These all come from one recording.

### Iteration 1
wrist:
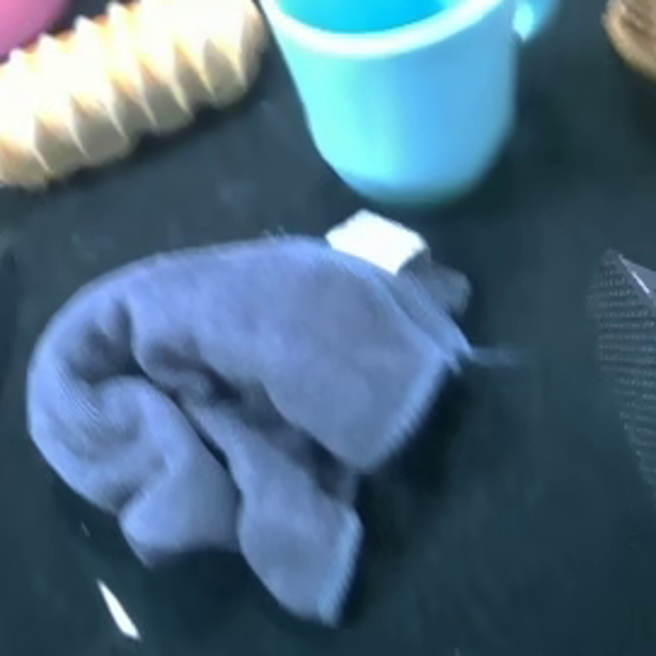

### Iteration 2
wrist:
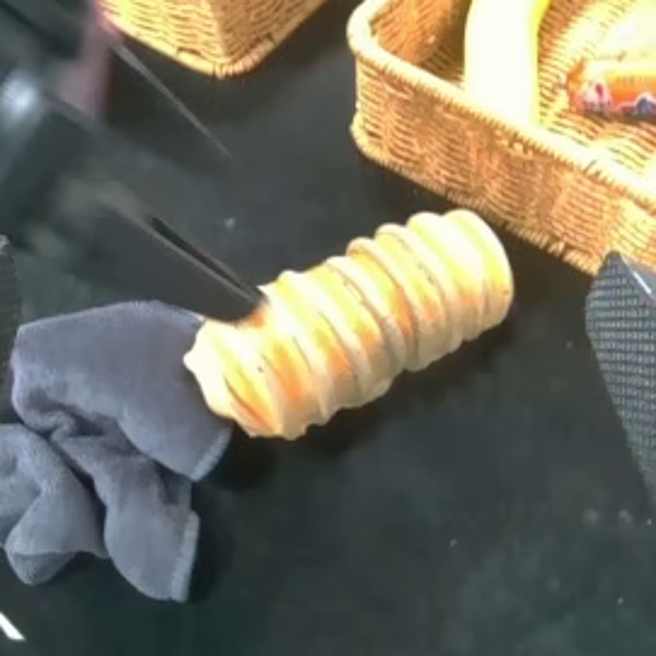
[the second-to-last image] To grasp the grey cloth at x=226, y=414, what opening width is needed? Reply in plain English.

To grasp the grey cloth at x=226, y=414, the gripper must open about 119 mm.

